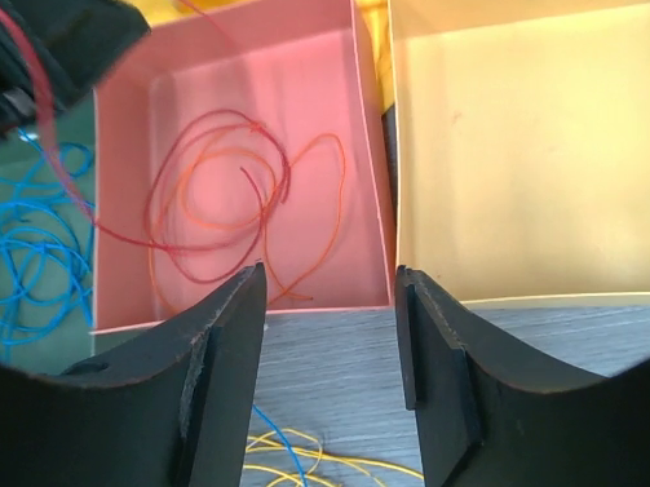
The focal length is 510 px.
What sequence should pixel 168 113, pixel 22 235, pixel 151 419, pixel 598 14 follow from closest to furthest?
pixel 151 419, pixel 598 14, pixel 168 113, pixel 22 235

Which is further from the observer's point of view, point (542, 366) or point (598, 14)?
point (598, 14)

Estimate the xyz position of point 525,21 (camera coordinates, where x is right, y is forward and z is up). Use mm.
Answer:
(135, 328, 149)

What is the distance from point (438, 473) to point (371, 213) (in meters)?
0.237

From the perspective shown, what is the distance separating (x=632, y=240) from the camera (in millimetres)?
285

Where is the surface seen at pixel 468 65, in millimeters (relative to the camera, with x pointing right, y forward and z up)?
(97, 335, 121)

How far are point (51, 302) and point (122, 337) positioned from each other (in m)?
0.108

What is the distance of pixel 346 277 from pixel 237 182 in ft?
0.347

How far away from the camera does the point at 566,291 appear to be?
0.291 meters

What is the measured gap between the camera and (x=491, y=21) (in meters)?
0.330

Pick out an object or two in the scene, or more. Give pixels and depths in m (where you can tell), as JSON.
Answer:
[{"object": "red bin", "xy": [250, 57], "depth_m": 0.368}, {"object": "blue cable", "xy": [3, 264]}]

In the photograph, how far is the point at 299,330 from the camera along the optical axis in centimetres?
33.6

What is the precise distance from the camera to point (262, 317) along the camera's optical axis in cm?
14.8

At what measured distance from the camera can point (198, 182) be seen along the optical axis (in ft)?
1.217

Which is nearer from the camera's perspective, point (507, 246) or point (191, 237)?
point (507, 246)

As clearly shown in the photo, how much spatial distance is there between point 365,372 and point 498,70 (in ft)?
0.707

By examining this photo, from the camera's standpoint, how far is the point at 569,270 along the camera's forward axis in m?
0.292

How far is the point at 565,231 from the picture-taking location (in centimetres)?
29.7
